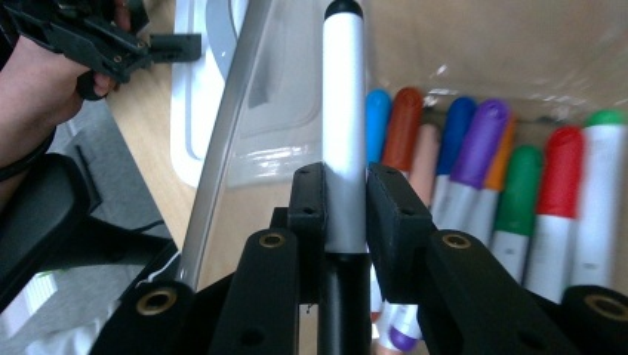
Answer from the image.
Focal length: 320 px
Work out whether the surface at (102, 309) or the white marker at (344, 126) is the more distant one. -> The surface at (102, 309)
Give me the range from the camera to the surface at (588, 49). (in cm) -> 17.9 cm
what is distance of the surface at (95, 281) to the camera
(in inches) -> 46.2 in
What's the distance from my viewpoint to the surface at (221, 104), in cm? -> 10.2 cm
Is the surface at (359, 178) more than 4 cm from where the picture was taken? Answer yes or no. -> Yes
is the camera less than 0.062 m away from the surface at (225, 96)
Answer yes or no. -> No
